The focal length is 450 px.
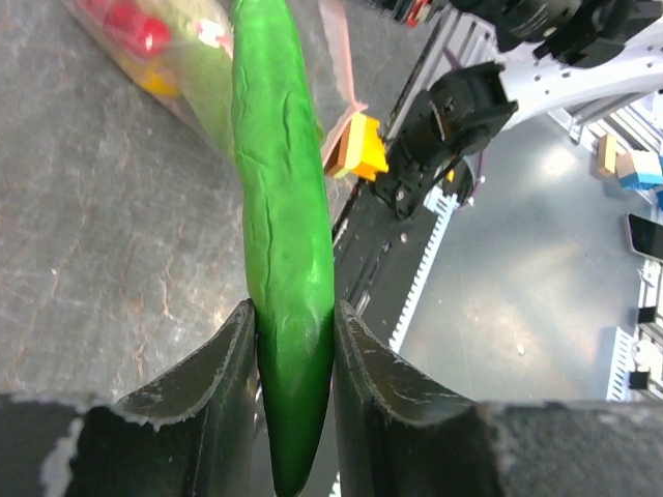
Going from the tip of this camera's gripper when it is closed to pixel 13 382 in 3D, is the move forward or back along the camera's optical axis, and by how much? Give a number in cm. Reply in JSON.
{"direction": "forward", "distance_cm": 19.8}

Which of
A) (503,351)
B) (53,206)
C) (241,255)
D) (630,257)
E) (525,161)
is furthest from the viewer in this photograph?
(630,257)

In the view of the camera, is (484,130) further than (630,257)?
No

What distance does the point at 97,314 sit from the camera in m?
0.388

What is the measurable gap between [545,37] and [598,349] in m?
0.509

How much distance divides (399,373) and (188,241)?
39.2 centimetres

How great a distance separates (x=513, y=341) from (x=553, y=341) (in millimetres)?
77

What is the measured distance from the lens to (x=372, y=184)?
0.565m

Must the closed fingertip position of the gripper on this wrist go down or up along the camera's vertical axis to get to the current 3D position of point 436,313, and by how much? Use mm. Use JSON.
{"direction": "down", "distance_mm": 61}

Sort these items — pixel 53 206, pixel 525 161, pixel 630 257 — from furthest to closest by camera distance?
pixel 630 257 → pixel 525 161 → pixel 53 206

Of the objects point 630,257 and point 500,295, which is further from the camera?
point 630,257

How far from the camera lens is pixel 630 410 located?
34mm

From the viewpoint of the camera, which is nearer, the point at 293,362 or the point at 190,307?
the point at 293,362

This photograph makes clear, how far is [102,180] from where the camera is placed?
0.419m

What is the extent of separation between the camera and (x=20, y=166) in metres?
0.389

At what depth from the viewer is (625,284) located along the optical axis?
75.2 centimetres

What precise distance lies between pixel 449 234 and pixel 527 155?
0.232m

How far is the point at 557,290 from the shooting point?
673 millimetres

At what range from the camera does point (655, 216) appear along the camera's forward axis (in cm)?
84.6

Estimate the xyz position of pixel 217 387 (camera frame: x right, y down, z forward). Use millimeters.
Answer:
(-20, 24, 75)

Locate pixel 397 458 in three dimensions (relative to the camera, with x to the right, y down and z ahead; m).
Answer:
(0.008, 0.024, 0.053)

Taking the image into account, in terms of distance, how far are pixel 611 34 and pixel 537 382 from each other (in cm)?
42.9

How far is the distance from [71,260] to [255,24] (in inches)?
12.67

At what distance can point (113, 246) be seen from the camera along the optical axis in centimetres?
40.9

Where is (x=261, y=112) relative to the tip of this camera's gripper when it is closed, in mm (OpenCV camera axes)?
(-11, -65, 1)

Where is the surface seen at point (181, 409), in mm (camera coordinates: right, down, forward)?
(-22, 24, 64)

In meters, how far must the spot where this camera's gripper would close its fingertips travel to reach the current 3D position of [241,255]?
0.328
